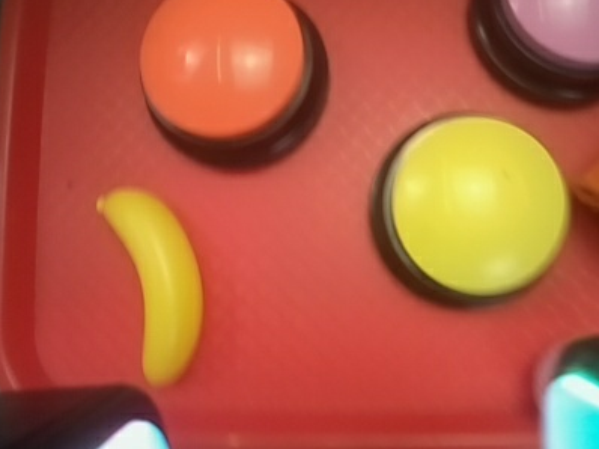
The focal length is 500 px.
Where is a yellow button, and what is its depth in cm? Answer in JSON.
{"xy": [477, 198], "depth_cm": 19.7}
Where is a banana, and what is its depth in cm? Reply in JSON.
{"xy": [149, 231], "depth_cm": 21.2}
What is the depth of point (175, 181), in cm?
23.2
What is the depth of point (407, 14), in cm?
23.5
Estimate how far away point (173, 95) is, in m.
0.20
